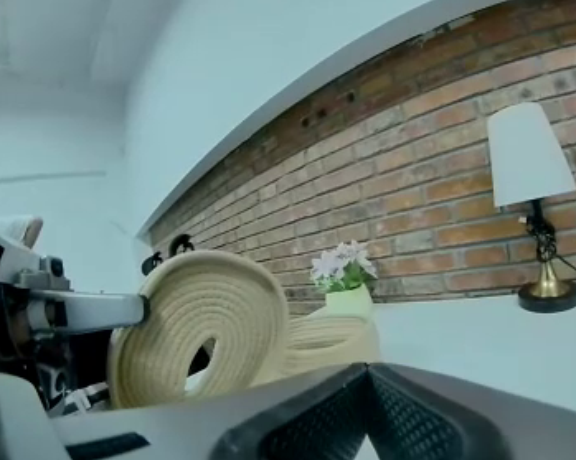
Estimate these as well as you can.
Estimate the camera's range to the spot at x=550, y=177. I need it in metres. About 0.251 m.
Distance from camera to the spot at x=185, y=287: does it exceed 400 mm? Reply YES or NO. NO.
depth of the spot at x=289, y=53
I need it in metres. About 0.682 m.
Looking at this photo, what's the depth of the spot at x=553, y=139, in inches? About 9.9 in.
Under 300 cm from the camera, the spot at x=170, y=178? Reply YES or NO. YES.
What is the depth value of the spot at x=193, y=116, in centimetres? About 118.2 cm.
